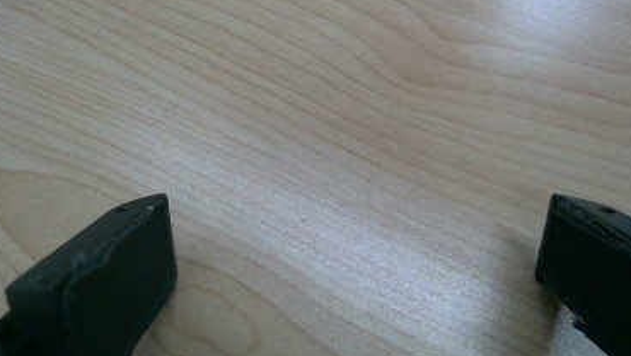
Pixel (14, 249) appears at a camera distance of 100 mm.
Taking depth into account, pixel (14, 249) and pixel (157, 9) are 97 mm apart.
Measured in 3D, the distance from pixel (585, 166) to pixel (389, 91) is 63 mm.
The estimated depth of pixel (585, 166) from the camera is 109 mm.
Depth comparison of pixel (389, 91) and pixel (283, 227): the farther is pixel (389, 91).
